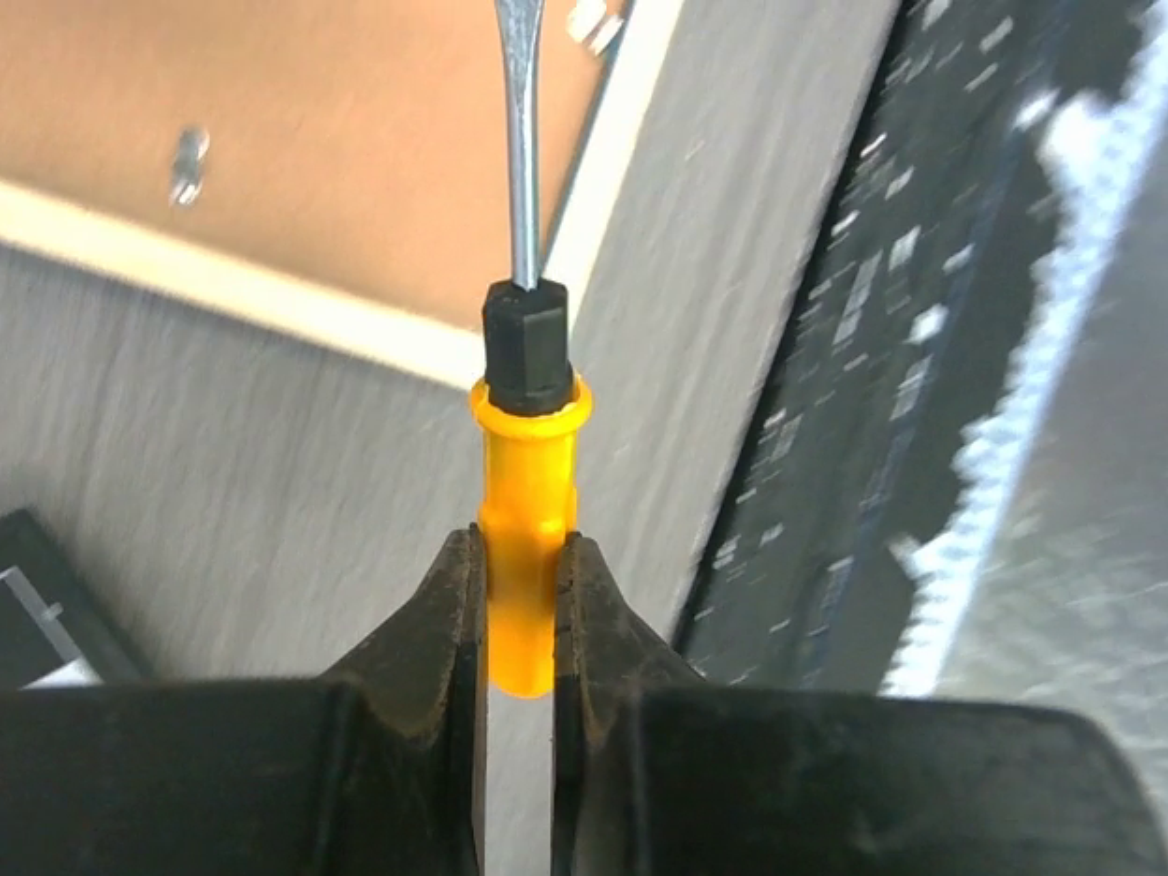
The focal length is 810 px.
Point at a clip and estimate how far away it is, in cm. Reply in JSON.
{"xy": [188, 163], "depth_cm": 25.0}
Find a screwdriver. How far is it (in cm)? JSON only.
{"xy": [525, 526], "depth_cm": 13.3}
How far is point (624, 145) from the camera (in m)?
0.272
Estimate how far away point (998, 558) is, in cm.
36.9
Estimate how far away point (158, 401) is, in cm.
27.1
